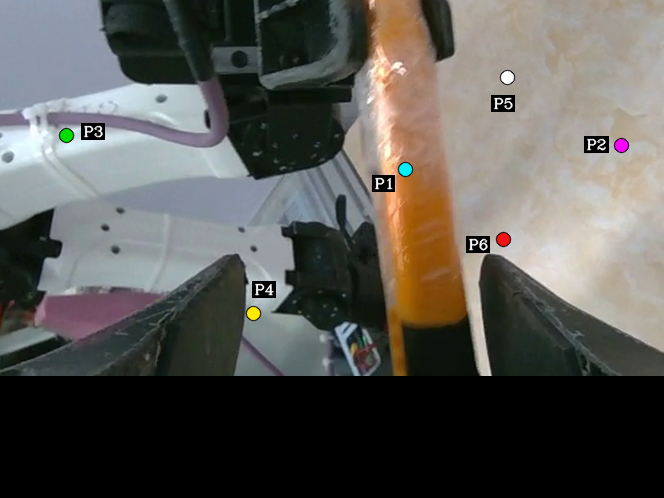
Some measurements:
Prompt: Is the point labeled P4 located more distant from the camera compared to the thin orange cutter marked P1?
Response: Yes

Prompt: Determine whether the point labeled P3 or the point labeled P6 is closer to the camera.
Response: The point labeled P3

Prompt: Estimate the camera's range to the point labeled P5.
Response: 58.3 centimeters

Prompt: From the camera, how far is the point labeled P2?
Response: 46.0 centimeters

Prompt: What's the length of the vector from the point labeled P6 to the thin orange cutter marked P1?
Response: 43.7 centimeters

